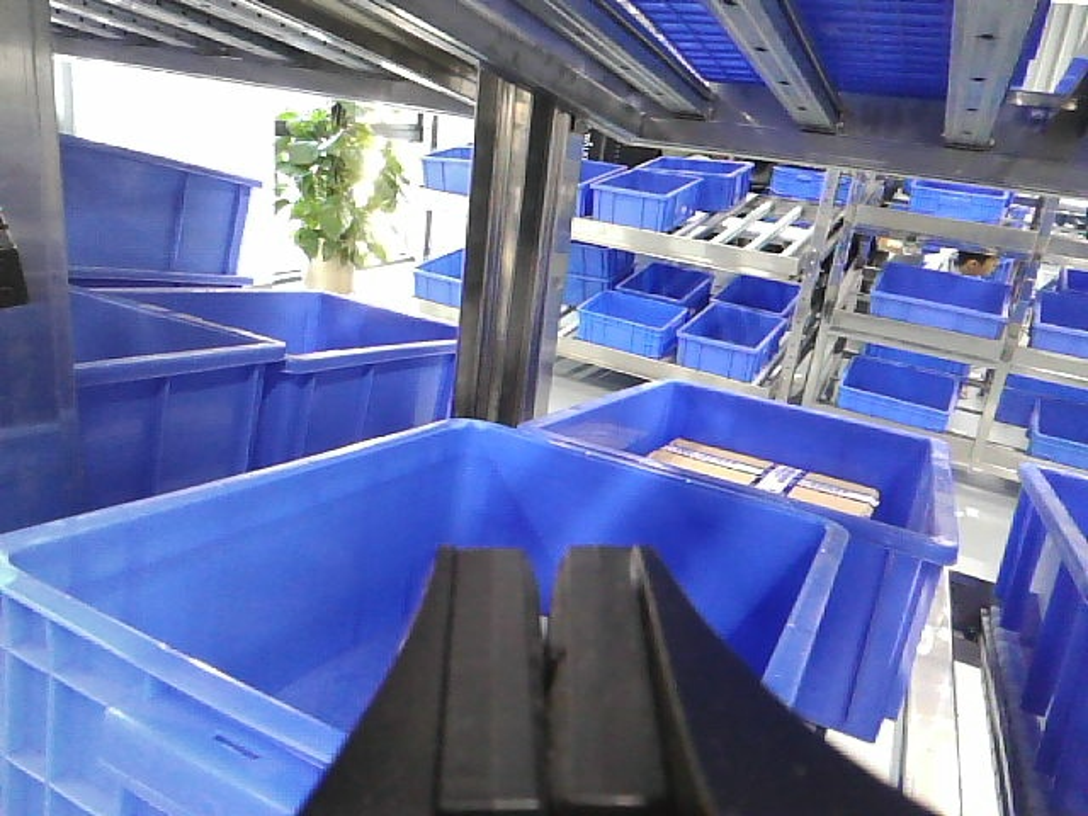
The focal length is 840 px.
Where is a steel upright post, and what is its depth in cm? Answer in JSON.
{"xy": [512, 238], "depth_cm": 95.7}
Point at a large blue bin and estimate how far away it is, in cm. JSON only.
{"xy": [206, 580], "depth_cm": 45.0}
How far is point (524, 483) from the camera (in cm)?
67.6
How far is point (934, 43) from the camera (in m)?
0.684
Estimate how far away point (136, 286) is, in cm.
117.3
